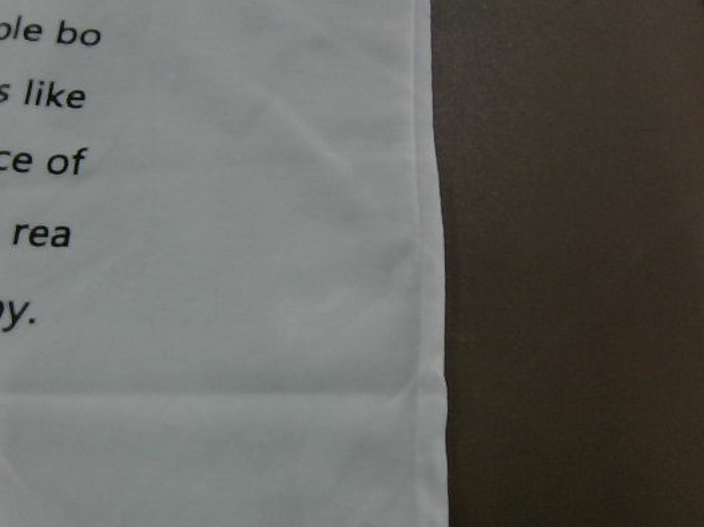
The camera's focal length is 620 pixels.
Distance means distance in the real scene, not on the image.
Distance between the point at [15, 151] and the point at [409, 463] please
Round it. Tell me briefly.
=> Around 15 centimetres, point to point.
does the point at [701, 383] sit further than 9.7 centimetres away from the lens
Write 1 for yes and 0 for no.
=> 1
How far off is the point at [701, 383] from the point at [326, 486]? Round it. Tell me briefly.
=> About 11 centimetres apart.
